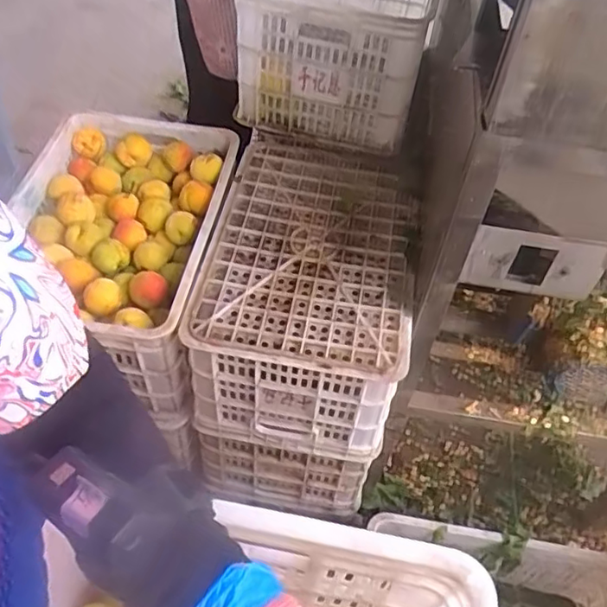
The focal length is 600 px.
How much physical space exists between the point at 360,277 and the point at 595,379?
47.7 centimetres

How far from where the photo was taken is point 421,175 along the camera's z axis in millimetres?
1077

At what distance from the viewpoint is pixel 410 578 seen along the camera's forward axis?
0.458 meters

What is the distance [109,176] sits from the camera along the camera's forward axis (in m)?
1.181

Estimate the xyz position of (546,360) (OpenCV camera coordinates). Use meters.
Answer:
(0.439, 0.103, 1.082)

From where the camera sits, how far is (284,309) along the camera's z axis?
0.935 metres

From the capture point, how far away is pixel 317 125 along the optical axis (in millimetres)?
1130

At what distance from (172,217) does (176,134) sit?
0.743 ft

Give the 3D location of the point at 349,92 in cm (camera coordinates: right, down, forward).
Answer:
(8.3, -37.7, 107.2)

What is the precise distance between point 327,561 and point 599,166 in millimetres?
566

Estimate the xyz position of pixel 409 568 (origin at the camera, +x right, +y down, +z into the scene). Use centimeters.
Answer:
(7.8, 19.5, 43.9)

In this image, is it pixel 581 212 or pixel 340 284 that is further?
pixel 340 284

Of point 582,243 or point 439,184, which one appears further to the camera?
point 439,184

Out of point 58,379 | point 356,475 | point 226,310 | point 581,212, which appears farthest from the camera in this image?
point 356,475

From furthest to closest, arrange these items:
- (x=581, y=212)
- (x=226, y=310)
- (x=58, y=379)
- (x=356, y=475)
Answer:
(x=356, y=475)
(x=226, y=310)
(x=581, y=212)
(x=58, y=379)

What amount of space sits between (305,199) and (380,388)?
396mm

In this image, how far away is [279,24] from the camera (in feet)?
3.309

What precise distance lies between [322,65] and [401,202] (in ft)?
0.902

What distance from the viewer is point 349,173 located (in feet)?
3.722

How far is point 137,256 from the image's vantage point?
104.3 centimetres

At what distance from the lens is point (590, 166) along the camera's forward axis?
0.727 m

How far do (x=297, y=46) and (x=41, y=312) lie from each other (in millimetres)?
860

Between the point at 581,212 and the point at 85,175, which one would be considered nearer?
the point at 581,212
